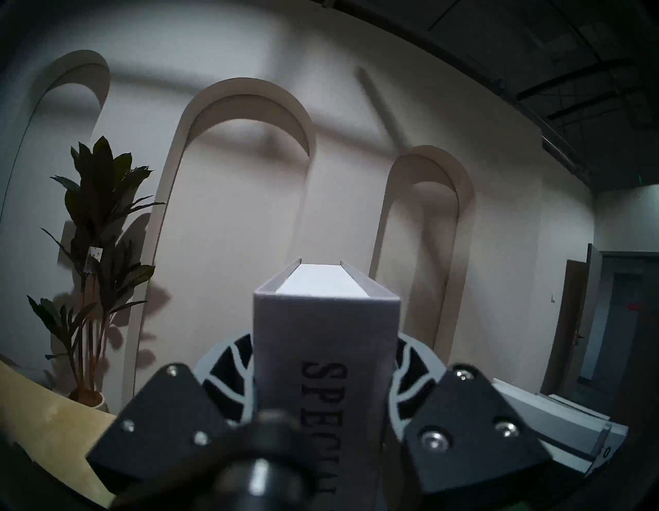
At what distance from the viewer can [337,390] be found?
0.078 m

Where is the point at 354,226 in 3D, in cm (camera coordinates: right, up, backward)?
(19.6, 16.9, -154.1)

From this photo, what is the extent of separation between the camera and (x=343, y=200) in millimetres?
1521

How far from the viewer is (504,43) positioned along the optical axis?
2731 mm

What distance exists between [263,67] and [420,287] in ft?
6.054

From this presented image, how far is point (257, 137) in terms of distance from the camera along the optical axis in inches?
61.97

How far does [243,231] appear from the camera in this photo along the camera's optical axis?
1554 mm

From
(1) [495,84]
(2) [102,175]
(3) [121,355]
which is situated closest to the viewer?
(2) [102,175]

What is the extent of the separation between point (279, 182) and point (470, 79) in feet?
6.041

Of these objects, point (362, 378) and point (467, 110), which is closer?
point (362, 378)

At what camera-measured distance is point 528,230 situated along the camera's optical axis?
1.974 meters

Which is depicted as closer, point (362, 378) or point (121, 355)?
point (362, 378)

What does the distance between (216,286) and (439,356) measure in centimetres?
168.5

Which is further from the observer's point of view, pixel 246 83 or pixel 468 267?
pixel 468 267

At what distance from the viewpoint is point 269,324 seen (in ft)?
0.251

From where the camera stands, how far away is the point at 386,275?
1.819 m

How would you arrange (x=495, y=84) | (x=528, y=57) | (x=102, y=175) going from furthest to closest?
(x=528, y=57), (x=495, y=84), (x=102, y=175)

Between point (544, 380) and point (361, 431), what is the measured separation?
3702 millimetres

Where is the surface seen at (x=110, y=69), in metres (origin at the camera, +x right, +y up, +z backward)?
(-1.277, 1.104, -1.136)

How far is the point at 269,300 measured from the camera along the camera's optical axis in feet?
0.251

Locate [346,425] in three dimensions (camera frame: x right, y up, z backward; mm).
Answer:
(8, -58, -79)

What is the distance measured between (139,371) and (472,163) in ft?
8.966

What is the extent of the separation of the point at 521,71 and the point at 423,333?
165.43 inches
